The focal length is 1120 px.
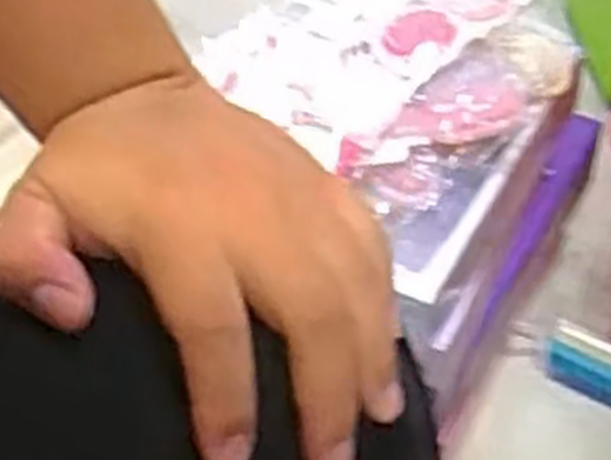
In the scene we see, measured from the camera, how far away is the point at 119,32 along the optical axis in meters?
0.40

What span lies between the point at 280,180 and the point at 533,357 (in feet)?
2.22

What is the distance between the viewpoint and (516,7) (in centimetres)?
80.0

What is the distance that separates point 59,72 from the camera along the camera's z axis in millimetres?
409

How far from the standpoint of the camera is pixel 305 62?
0.81 m

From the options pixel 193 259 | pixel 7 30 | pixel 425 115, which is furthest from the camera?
pixel 425 115

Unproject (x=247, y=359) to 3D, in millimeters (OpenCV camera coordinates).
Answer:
(-18, 40, 357)

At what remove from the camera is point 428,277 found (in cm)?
74.6

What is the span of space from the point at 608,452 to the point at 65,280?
2.327 feet

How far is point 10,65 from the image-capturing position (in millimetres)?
411

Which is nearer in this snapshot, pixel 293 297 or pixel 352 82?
pixel 293 297

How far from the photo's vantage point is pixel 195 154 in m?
0.39

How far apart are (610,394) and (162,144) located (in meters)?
0.70

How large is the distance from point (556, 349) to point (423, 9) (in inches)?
14.75

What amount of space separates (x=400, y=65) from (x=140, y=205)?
41.6cm

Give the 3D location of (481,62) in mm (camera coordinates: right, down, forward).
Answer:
(122, -116, 764)

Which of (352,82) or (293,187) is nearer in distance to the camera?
(293,187)

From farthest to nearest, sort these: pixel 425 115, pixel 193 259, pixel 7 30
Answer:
pixel 425 115 > pixel 7 30 > pixel 193 259

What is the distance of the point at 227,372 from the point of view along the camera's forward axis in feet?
1.16

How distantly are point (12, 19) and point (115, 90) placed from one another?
0.04 metres

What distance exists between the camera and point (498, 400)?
1010 millimetres

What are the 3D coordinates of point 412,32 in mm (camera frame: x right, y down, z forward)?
(74, -138, 771)
